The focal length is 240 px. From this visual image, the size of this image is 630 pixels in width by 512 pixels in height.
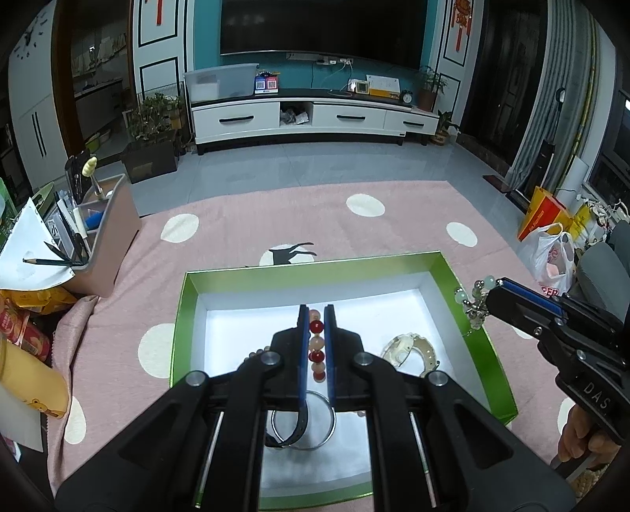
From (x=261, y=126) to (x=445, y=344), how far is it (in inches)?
65.57

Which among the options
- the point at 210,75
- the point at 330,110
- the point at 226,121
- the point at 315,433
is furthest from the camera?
the point at 330,110

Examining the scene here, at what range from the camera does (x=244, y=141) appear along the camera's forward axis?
1.586 metres

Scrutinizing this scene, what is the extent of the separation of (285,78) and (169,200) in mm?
1278

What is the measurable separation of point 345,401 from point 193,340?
0.186m

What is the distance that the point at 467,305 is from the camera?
0.129 metres

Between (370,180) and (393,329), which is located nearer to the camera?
(393,329)

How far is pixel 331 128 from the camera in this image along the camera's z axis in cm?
165.1

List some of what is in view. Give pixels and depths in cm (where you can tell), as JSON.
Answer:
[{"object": "pink dotted cloth", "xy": [393, 228], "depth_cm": 39.1}, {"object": "cream bracelet", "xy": [409, 346]}, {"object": "red-and-peach bead bracelet", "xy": [317, 342]}, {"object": "silver bangle", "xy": [334, 421]}]

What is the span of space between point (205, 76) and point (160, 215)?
1.364 m

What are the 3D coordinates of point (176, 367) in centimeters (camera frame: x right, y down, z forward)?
(-10.7, 9.1, 14.9)

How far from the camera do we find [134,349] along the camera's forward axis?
0.207 metres

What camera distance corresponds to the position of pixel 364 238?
36.7cm

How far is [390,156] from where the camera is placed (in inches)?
67.17

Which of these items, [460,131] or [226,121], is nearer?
[226,121]

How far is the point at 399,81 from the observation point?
1712 millimetres

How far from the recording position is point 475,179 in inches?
65.51

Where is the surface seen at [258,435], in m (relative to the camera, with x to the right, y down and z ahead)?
(-0.015, 0.048, 0.048)
